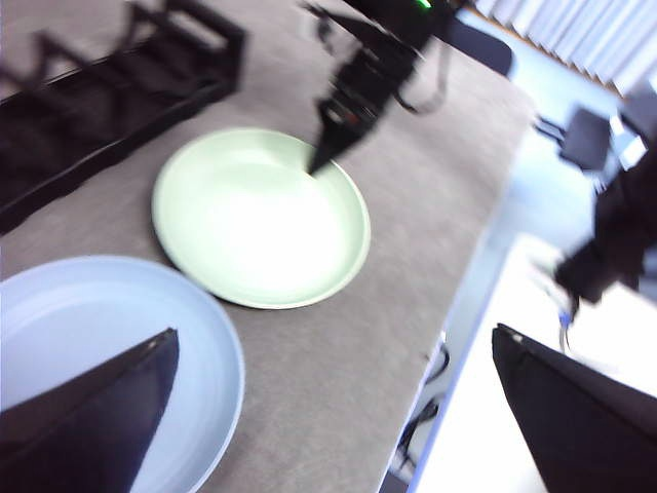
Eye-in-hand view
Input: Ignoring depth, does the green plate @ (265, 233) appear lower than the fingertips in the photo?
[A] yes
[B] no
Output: B
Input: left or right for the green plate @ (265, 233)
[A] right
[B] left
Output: B
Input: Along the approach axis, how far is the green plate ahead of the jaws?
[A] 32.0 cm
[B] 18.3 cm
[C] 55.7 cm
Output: A
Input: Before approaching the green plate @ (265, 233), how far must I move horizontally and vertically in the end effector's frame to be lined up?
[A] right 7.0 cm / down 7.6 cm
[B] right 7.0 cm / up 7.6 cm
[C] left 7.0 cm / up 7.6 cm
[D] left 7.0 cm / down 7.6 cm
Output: D
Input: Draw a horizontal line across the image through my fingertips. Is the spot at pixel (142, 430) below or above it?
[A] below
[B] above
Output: A
